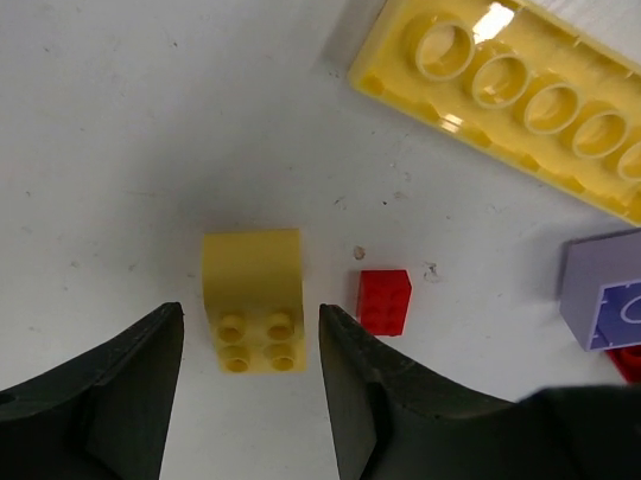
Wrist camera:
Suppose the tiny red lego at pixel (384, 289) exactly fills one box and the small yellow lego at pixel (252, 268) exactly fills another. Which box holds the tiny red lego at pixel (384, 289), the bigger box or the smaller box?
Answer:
the smaller box
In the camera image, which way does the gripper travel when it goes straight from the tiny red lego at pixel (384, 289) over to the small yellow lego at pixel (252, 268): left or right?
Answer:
left
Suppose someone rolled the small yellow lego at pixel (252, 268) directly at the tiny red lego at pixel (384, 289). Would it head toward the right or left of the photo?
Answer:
right
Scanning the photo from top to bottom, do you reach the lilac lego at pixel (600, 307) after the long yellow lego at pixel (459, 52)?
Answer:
yes
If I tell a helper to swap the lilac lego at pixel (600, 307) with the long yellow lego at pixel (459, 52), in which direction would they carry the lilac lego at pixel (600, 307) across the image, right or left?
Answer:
left
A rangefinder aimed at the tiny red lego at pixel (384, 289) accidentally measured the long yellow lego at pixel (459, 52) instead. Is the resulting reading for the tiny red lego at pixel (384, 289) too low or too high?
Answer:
too low
